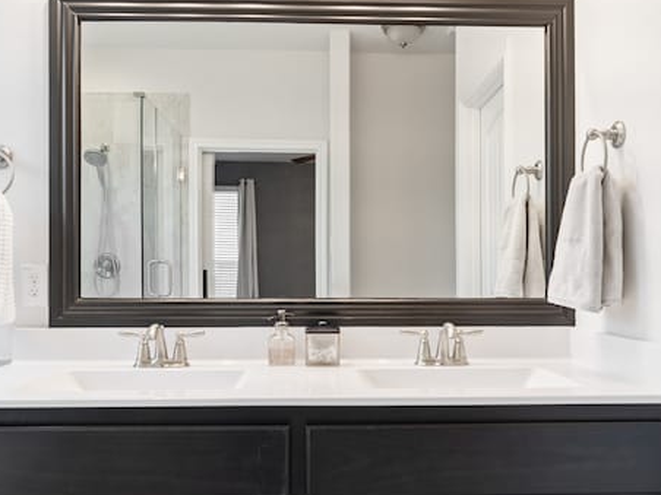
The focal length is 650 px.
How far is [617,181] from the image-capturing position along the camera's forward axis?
1.61m

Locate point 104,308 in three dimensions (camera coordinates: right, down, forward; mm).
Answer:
(-623, 170, 1783)

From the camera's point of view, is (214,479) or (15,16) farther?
(15,16)

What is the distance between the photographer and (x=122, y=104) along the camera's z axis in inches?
71.6

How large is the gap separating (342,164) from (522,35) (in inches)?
25.1

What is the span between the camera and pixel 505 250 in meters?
1.85

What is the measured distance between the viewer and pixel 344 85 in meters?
1.86

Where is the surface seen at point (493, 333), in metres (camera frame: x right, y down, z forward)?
(0.46, 0.25, 1.83)

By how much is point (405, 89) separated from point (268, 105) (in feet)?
1.29

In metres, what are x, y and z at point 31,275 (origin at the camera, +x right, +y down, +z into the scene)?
(-0.83, 0.08, 1.79)

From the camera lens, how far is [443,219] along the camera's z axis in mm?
1849

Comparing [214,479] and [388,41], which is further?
[388,41]

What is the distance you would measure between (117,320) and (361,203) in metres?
0.76

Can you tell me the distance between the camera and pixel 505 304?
6.03ft

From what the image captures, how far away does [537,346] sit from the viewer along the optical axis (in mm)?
1833

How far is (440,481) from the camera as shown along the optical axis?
126 centimetres

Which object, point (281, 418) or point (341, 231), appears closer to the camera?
point (281, 418)

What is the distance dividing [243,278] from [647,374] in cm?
104

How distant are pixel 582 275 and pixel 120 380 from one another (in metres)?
1.16

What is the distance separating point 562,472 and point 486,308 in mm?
625

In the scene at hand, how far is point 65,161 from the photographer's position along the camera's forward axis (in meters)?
1.79
